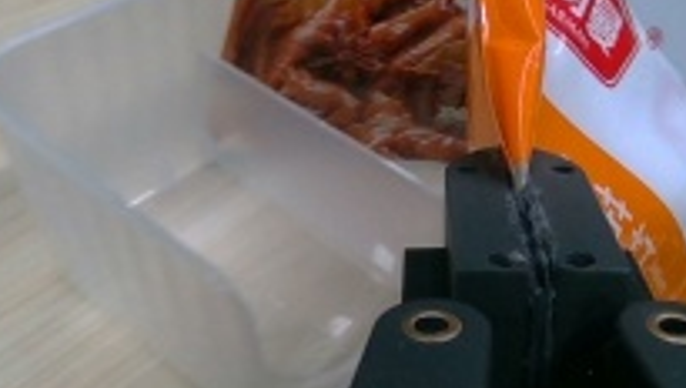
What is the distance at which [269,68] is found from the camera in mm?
315

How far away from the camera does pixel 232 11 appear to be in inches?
11.96

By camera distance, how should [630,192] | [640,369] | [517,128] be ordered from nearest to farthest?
[640,369]
[517,128]
[630,192]

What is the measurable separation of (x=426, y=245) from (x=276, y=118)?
7.8 centimetres

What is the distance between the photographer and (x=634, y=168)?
14.6cm

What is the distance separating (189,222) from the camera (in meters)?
0.318

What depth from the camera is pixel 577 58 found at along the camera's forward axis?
0.436 ft

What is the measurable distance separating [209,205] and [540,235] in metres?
0.250

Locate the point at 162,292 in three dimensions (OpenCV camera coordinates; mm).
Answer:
(-52, 29, 225)

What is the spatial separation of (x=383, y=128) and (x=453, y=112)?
3.3cm

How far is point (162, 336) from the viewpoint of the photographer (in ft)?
0.830

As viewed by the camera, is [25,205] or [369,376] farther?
[25,205]

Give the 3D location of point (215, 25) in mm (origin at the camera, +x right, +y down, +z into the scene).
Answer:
(-52, -71, 311)

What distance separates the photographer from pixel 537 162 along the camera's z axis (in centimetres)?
11.1

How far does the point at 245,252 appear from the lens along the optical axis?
0.309 m

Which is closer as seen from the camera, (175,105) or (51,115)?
(51,115)
